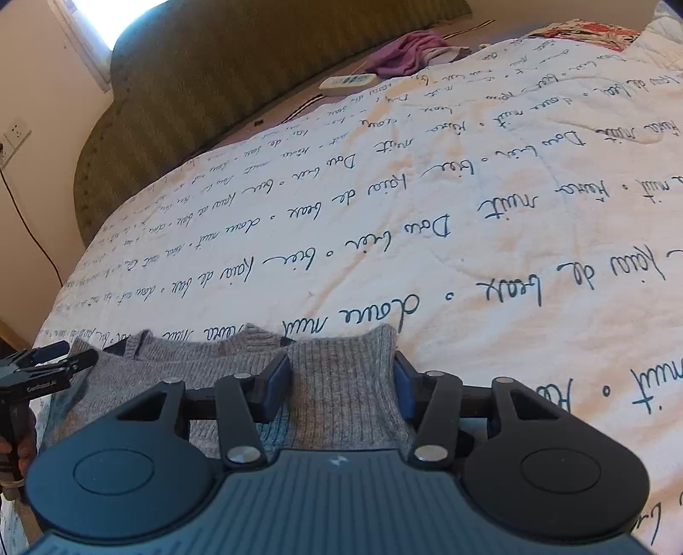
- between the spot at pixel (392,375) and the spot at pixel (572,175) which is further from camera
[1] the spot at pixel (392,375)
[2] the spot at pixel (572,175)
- 2
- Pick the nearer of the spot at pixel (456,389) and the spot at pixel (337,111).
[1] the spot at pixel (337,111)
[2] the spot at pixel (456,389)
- 2
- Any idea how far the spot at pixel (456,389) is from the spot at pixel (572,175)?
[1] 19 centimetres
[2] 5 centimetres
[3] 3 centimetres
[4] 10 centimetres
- 1
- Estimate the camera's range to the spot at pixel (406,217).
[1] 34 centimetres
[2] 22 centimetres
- 2
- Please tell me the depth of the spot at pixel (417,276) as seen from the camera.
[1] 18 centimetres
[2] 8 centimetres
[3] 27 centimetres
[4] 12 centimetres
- 1
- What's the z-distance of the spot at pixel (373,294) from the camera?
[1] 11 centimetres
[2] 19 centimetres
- 2
